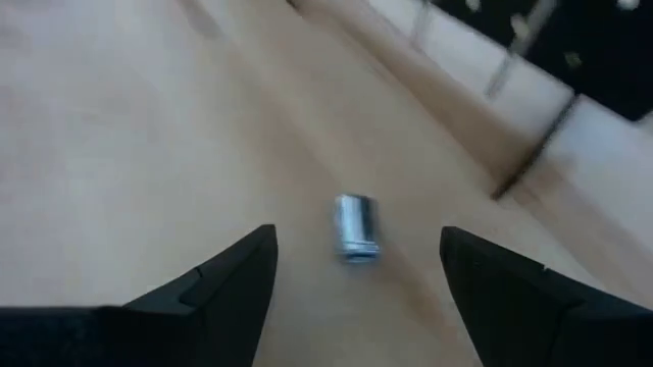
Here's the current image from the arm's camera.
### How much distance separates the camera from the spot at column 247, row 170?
146 mm.

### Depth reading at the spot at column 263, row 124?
160 mm.

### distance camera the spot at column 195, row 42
187 mm.

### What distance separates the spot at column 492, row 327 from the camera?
78 mm.

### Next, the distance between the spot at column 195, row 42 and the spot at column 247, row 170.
95 mm.

